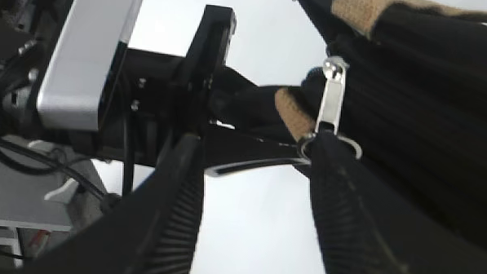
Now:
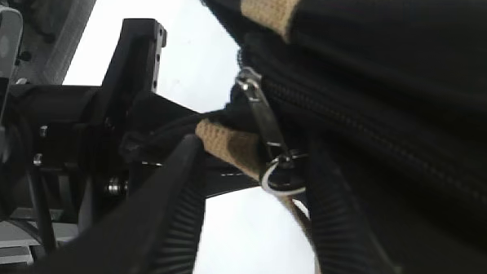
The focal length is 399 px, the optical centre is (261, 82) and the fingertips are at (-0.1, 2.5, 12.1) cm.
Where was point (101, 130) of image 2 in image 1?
[185, 91]
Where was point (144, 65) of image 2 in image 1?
[218, 46]
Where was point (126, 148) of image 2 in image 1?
[215, 103]
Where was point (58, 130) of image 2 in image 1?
[155, 85]
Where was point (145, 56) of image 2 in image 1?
[220, 39]
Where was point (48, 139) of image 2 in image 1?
[145, 91]
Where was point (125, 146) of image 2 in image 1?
[214, 102]
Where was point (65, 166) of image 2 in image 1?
[158, 114]
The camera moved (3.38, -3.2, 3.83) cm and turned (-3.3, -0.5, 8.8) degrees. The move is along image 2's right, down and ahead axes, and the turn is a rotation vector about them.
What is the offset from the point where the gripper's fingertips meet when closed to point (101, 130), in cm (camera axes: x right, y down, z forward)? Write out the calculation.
Match in image 1: (185, 91)
Lens distortion: small
With the camera's turn undone = (185, 91) rotated by (3.3, 0.5, -8.8) degrees = (189, 79)
Disparity in x = 189 - 101 = 88 px
Pixels from centre = 189 - 261 = -72 px
Depth = (focal length * move right - pixels from centre * move ahead) / disparity = (399 * 3.38 - (-72) * 3.83) / 88 = (1348.62 - (-275.76)) / 88 = 1624.38 / 88 = 18.5 cm
Right of the camera = (x - centre x) * depth / focal length = (101 - 261) * 18.5 / 399 = -7.4 cm
Down from the camera = (y - centre y) * depth / focal length = (130 - 82) * 18.5 / 399 = 2.2 cm
Offset = (right, down, depth) - fingertips = (-7.4, 2.2, 18.5) - (-0.1, 2.5, 12.1) = (-7.3, -0.3, 6.4) cm
Between the fingers? no
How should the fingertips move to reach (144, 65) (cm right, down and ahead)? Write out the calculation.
Match in image 1: (218, 46)
Lens distortion: small
With the camera's turn undone = (218, 46) rotated by (3.3, 0.5, -8.8) degrees = (214, 30)
Disparity in x = 214 - 144 = 70 px
Pixels from centre = 214 - 261 = -47 px
Depth = (focal length * move right - pixels from centre * move ahead) / disparity = (399 * 3.38 - (-47) * 3.83) / 70 = (1348.62 - (-180.01)) / 70 = 1528.63 / 70 = 21.8 cm
Right of the camera = (x - centre x) * depth / focal length = (144 - 261) * 21.8 / 399 = -6.4 cm
Down from the camera = (y - centre y) * depth / focal length = (65 - 82) * 21.8 / 399 = -0.9 cm
Offset = (right, down, depth) - fingertips = (-6.4, -0.9, 21.8) - (-0.1, 2.5, 12.1) = (-6.3, -3.4, 9.7) cm
Between the fingers? no
